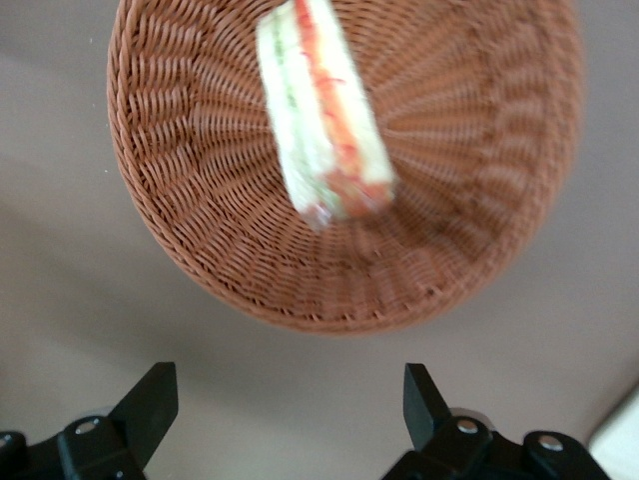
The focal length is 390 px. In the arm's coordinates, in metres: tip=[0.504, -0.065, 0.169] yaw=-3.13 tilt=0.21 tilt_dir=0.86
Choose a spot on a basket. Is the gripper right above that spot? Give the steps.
Basket: pixel (221, 251)
Spot straight below the gripper: (333, 247)
Gap right in the image ≈ -0.087 m
Gap up in the image ≈ 0.001 m
Image right, in the arm's axes = (cos(yaw), sin(yaw)) = (cos(-3.13), sin(-3.13)) = (-1.000, -0.012)
Image up, in the arm's axes = (-sin(yaw), cos(yaw)) = (0.012, -1.000)
Move = gap right × image right + gap up × image up = -0.087 × (-1.000, -0.012) + 0.001 × (0.012, -1.000) = (0.087, 0.000) m
Goal = tip + move = (0.504, -0.065) + (0.087, 0.000) = (0.591, -0.065) m
Distance to move = √(0.087² + 0.000²) = 0.087 m
Lined up (within 0.02 m)? 0.087 ≥ 0.02, so no
